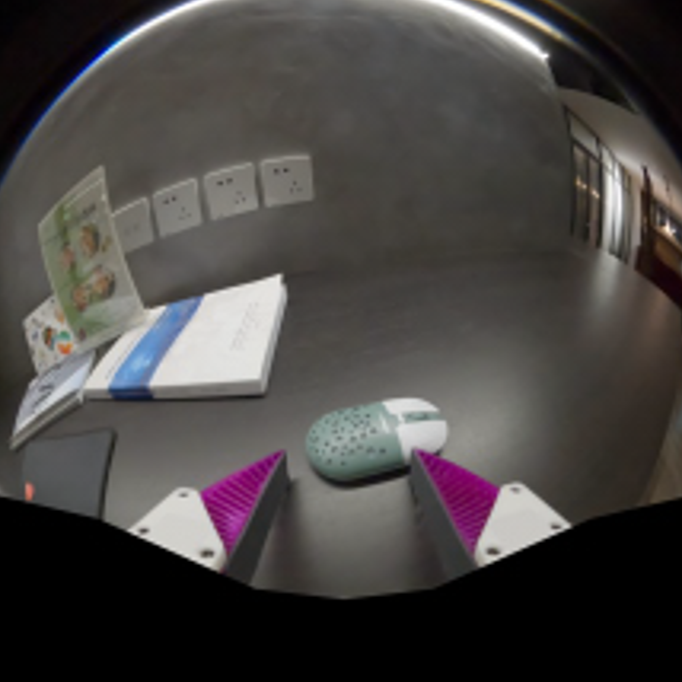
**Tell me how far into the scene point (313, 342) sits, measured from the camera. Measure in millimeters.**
344 millimetres.

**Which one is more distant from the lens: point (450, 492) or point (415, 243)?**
Point (415, 243).

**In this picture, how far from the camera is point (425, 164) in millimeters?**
472 millimetres.

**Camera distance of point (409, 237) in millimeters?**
554 millimetres.

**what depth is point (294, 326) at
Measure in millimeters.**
378 millimetres.

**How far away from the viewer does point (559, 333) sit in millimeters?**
317 millimetres.

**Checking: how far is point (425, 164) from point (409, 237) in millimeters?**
169 millimetres.

